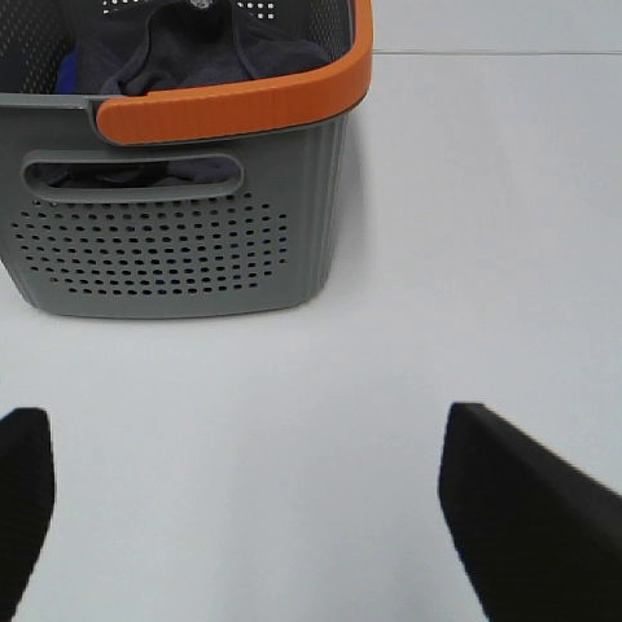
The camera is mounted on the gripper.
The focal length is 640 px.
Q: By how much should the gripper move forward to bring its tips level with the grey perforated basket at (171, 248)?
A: 277mm.
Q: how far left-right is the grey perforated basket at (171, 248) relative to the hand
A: 41mm to the left.
